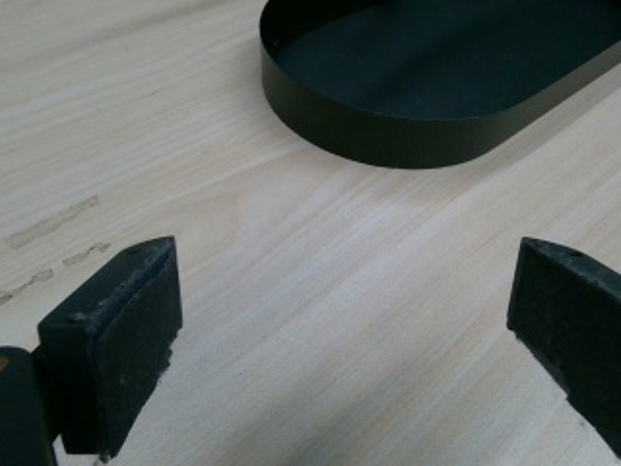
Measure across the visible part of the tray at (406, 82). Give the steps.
Real span ≈ 18.8 cm
Opposite edges: (264, 84), (587, 84)
Span in pixels = 587 - 264 = 323 px
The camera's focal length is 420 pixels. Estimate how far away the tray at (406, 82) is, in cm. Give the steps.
Distance from the camera = focal length · real span / span in pixels = 420 · 18.8 / 323 = 24.4 cm
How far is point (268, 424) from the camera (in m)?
0.136
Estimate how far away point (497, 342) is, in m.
0.156
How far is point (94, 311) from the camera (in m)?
0.065
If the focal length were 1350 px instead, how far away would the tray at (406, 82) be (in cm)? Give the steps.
Distance from the camera = focal length · real span / span in pixels = 1350 · 18.8 / 323 = 78.6 cm
